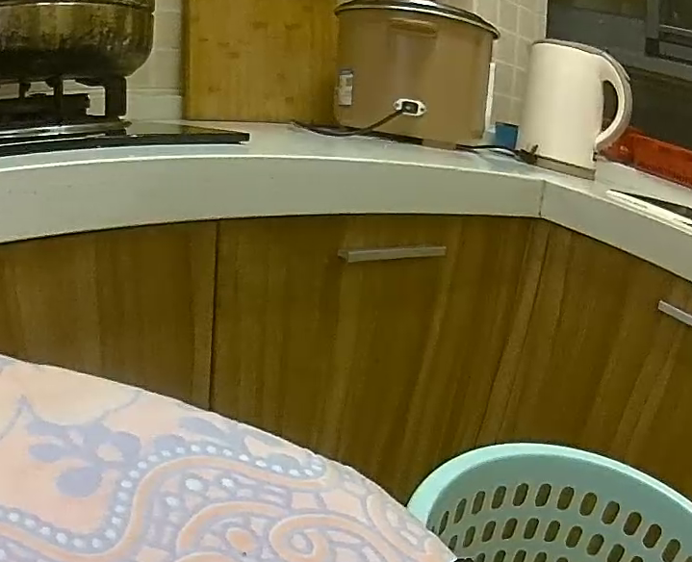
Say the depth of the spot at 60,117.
Its depth is about 60.7 centimetres.
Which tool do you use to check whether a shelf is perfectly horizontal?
A spirit level
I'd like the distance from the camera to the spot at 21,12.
Estimated at 49.3 centimetres.
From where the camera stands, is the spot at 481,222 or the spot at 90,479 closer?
The closer one is the spot at 90,479.
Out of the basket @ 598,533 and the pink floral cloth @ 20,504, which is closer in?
Closer: the pink floral cloth
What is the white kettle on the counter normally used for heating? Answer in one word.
Water
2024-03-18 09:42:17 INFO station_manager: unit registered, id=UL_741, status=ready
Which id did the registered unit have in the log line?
UL_741
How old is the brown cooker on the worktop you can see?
I can't tell its age from a photo.
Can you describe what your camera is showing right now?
I see a kitchen corner with wood-grain cabinets, a pale counter holding a pot on a stove, a board, a brown cooker and a white kettle, with a patterned pinkish surface and a mint-green basket in the foreground.
